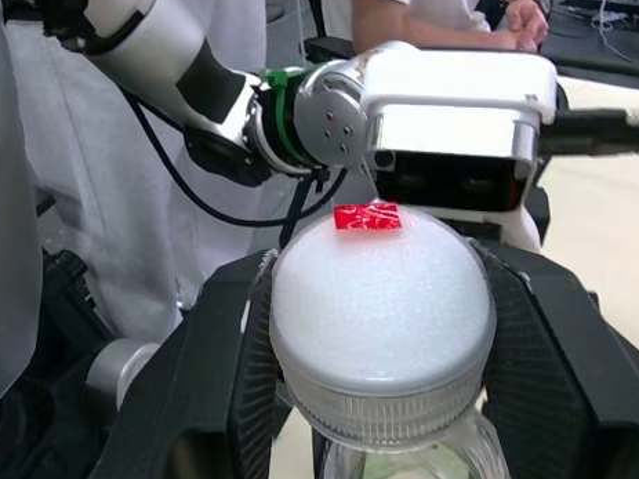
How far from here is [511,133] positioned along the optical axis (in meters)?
0.123

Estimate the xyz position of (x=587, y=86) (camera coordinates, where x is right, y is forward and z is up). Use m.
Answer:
(0.313, 0.621, 0.179)

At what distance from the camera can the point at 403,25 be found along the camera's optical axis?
0.912 m

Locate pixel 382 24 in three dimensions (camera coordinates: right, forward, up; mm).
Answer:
(107, 898, 363)

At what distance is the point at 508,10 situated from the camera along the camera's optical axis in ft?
3.381

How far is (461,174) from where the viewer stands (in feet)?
0.422

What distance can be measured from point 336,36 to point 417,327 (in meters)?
1.011

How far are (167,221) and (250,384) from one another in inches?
31.91

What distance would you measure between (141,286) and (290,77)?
0.631 m

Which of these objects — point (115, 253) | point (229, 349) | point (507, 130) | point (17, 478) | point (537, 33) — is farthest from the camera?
point (537, 33)

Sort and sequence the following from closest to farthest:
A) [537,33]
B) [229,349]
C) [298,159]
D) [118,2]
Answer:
[229,349]
[118,2]
[298,159]
[537,33]

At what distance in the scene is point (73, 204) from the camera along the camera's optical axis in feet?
2.428

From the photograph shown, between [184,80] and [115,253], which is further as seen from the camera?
[115,253]

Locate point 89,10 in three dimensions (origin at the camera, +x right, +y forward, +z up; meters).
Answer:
(-0.118, 0.271, 0.117)

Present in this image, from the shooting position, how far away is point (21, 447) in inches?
16.49

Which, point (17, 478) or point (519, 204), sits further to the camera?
point (17, 478)

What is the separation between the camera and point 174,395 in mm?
62

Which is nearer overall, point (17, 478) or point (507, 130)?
point (507, 130)

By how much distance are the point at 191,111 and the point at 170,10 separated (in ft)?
0.203

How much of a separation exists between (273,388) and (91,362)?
476 mm

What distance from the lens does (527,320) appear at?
0.072 meters

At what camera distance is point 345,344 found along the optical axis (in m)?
0.077

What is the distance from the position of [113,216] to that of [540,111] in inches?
28.68
